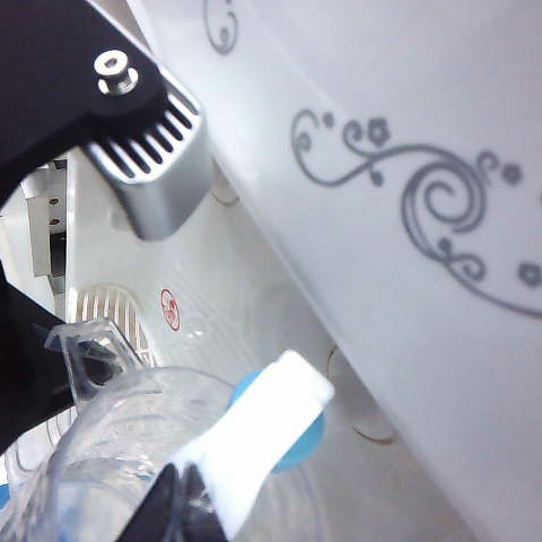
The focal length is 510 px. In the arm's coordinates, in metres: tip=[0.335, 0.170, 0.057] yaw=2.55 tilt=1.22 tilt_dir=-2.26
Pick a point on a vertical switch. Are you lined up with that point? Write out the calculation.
Vertical switch: at (252, 434)
Going straight down, the gripper lands at: (176, 469)
Error right in the image ≈ 0.014 m
Error up in the image ≈ 0.007 m
Image right, in the arm's axes = (cos(yaw), sin(yaw)) = (cos(2.55), sin(2.55)) = (-0.830, 0.558)
Image up, in the arm's axes = (-sin(yaw), cos(yaw)) = (-0.558, -0.830)
Move = error right * image right + error up * image up = 0.014 * (-0.830, 0.558) + 0.007 * (-0.558, -0.830) = (-0.016, 0.002) m
New position = tip + move = (0.335, 0.170) + (-0.016, 0.002) = (0.319, 0.172) m
Distance to move = sqrt((-0.016)^2 + 0.002^2) = 0.016 m
Lined up (within 0.02 m)? 0.016 < 0.02, so yes
